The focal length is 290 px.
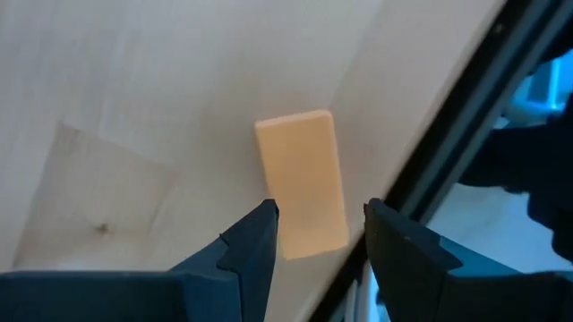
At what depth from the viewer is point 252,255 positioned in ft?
0.22

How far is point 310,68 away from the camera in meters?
0.13

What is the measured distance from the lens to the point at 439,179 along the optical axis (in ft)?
0.51

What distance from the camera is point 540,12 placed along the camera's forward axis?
13.2 centimetres

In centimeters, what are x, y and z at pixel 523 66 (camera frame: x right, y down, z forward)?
(11.2, -4.7, 13.7)

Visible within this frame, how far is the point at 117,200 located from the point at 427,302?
13.0cm

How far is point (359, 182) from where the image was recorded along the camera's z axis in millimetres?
152

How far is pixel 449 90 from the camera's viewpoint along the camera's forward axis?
14.4 centimetres

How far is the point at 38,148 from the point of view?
0.12 m

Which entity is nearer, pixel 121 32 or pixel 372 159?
pixel 121 32

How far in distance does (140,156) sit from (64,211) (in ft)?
0.14

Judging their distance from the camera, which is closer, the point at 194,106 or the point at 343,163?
the point at 194,106

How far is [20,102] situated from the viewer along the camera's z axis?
112 mm

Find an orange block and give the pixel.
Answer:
(301,182)

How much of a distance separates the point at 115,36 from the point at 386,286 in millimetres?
128

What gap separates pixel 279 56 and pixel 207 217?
83 mm

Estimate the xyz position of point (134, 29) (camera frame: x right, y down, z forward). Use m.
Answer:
(-0.059, -0.052, 0.110)
